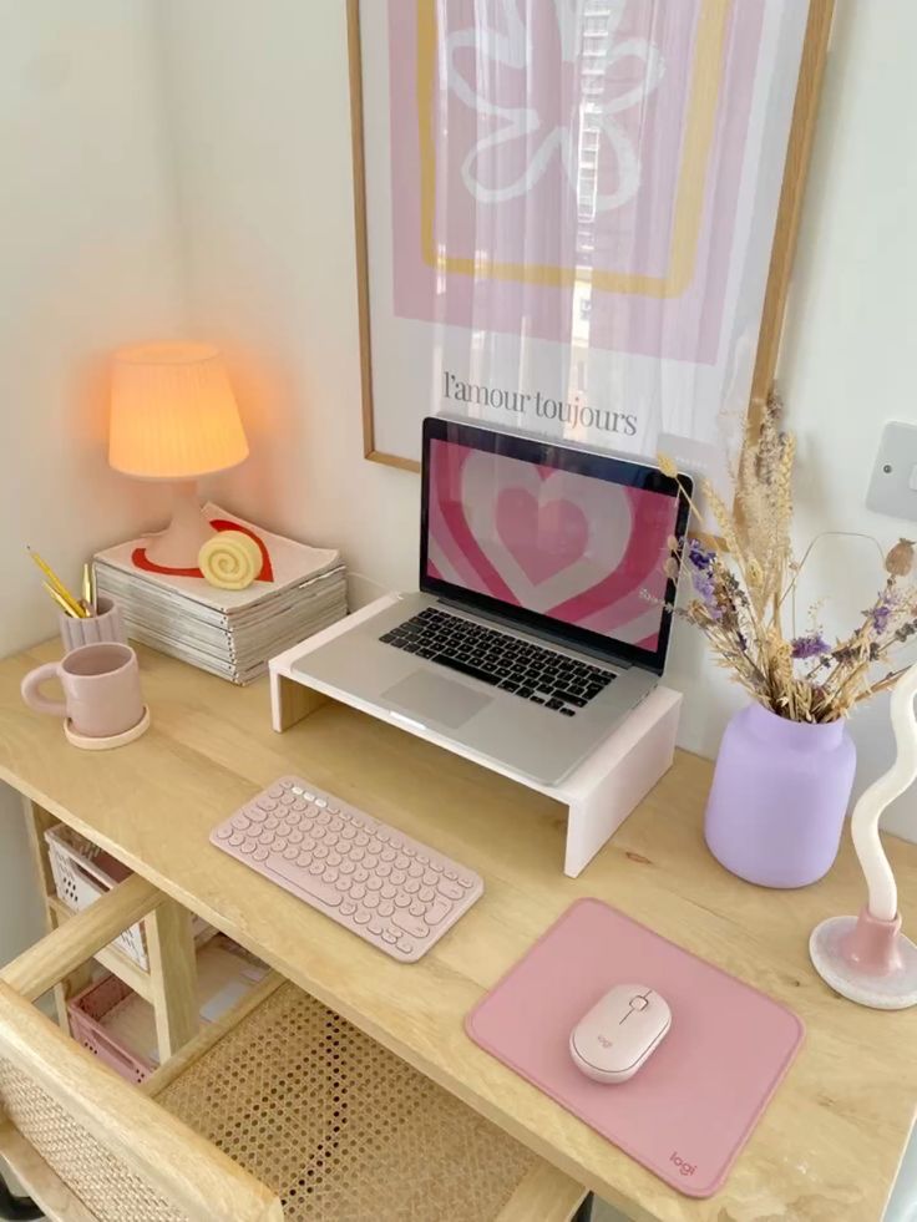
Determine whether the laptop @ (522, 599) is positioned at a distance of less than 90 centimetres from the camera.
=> no
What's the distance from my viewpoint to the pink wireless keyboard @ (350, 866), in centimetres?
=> 144.4 centimetres
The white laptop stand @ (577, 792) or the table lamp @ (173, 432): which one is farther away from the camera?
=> the table lamp
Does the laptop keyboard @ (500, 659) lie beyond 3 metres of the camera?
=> no
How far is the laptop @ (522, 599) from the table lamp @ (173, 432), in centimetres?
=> 47.1 centimetres
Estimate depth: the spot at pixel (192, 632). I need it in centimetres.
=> 176.6 centimetres
